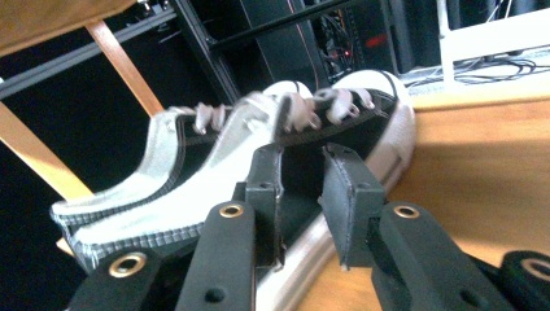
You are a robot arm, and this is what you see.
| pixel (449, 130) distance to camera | 0.206 m |
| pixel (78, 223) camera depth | 0.145 m |
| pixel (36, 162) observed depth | 0.278 m |
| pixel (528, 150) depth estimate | 0.166 m |
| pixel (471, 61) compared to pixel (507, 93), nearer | pixel (507, 93) |
